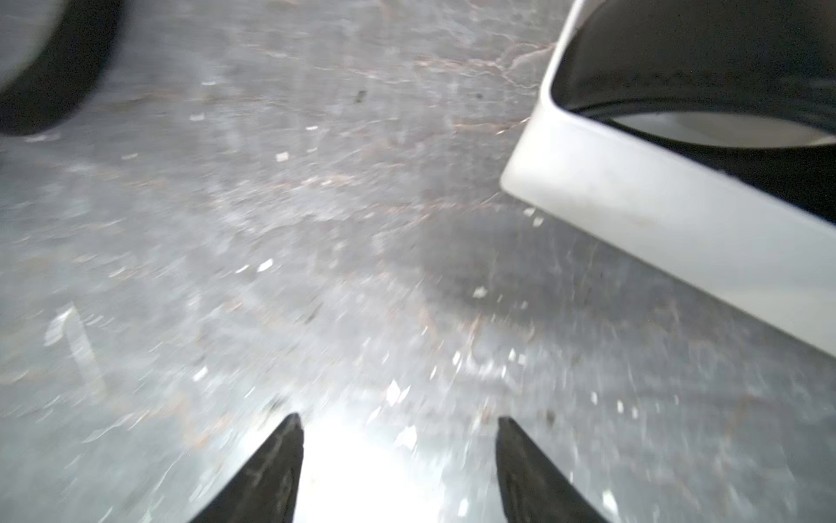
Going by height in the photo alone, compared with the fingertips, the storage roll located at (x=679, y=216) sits higher.
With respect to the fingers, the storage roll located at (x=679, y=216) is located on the right.
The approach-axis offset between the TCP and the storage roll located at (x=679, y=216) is 4.8 centimetres.
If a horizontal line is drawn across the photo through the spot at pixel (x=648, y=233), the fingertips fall below it.
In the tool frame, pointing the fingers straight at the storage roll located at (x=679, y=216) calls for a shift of 10.6 centimetres to the right and 5.2 centimetres up.
